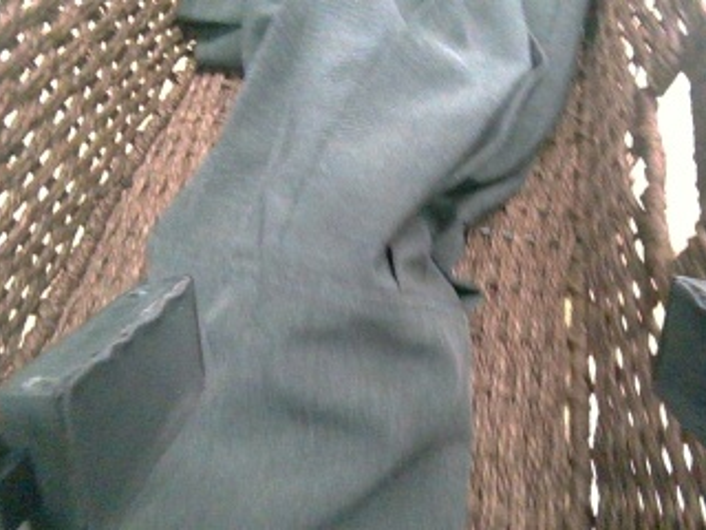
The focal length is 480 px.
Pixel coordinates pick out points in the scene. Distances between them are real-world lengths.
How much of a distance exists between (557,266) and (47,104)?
0.250 meters

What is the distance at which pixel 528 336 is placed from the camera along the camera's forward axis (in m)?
0.229

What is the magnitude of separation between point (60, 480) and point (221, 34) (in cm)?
28.9

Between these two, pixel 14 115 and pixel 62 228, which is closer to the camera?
pixel 14 115

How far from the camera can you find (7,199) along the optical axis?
20.8 centimetres

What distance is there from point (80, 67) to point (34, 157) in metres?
0.048

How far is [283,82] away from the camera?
0.212 meters

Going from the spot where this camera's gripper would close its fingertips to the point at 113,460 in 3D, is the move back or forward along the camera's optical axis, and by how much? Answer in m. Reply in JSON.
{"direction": "back", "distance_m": 0.046}

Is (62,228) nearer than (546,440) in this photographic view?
No

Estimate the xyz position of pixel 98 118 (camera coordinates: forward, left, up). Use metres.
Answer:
(0.246, 0.126, 0.073)

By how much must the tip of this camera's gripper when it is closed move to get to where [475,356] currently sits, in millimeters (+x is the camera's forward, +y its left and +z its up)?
(114, -42, -37)

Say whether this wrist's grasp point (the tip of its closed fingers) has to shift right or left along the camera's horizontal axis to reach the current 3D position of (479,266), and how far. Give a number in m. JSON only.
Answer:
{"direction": "right", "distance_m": 0.050}

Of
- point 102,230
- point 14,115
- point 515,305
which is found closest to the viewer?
point 14,115

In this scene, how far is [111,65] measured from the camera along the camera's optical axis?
9.73 inches

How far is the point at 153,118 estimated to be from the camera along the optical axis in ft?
0.961

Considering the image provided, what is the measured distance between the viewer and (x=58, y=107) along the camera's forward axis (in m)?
0.221

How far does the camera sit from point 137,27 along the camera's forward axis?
0.260 meters

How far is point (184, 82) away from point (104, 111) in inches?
2.73

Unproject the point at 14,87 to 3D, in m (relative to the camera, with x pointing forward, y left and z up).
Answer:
(0.198, 0.134, 0.071)

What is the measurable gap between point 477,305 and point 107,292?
186 mm

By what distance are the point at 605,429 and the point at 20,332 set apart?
10.45 inches

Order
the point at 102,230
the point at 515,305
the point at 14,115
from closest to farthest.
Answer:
the point at 14,115, the point at 515,305, the point at 102,230

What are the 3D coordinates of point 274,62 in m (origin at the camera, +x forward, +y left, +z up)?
(0.214, 0.034, 0.089)

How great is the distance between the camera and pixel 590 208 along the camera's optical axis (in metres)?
0.243

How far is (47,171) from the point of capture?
225mm

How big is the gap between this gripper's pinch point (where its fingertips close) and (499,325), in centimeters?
13.5

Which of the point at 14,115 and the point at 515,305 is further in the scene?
the point at 515,305
